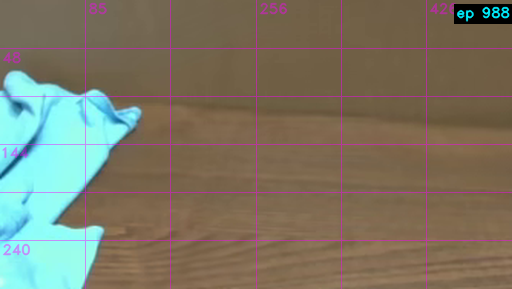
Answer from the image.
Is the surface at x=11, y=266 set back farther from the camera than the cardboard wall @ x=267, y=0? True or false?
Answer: false
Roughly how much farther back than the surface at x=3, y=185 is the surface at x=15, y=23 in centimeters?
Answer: 16.9 cm
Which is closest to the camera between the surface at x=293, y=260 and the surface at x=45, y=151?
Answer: the surface at x=293, y=260
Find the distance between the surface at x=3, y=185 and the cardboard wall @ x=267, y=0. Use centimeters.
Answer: 33.5 cm
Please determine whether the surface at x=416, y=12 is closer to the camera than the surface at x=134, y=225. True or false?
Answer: false
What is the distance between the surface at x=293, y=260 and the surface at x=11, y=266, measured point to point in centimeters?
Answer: 19.5 cm
